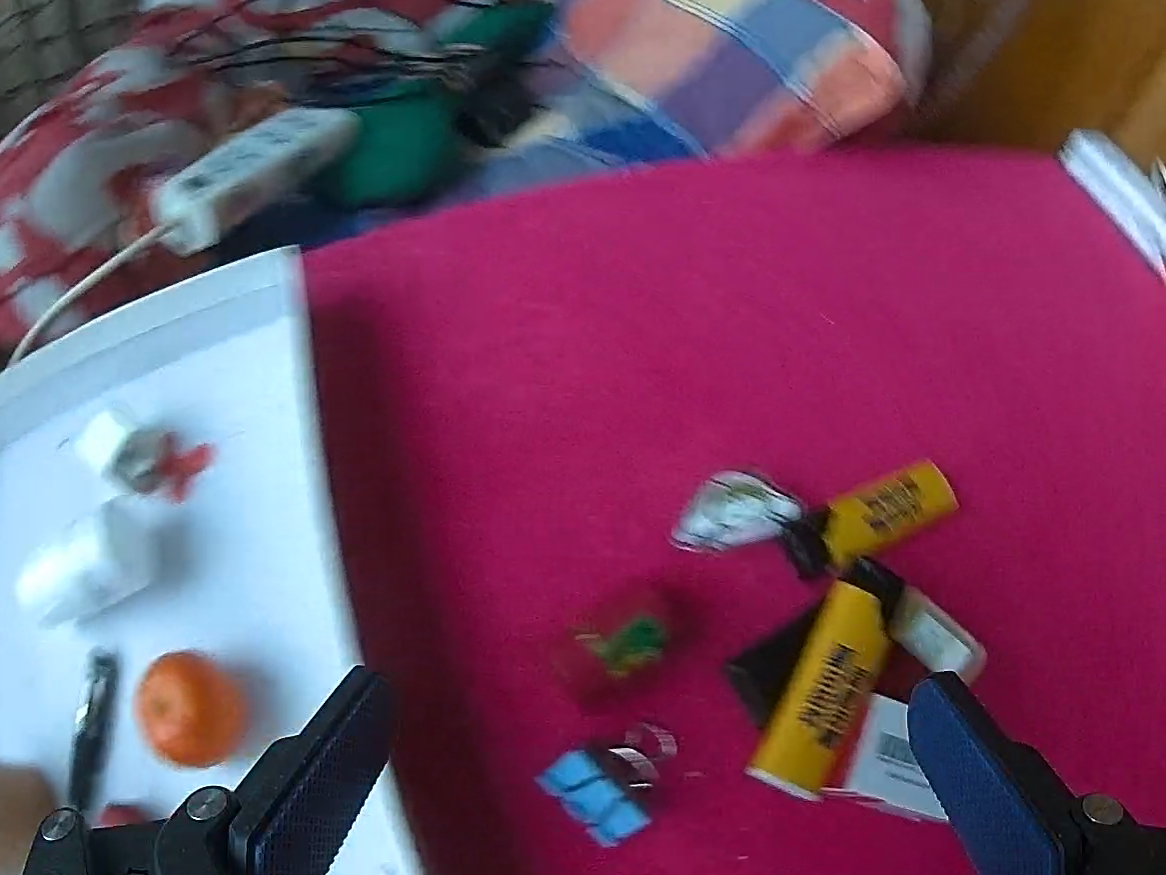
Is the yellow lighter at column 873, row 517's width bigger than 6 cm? no
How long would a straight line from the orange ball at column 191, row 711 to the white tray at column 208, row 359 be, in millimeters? roughly 165 mm
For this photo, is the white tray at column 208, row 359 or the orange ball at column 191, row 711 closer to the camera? the orange ball
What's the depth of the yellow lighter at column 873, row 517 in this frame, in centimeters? roughly 22 cm
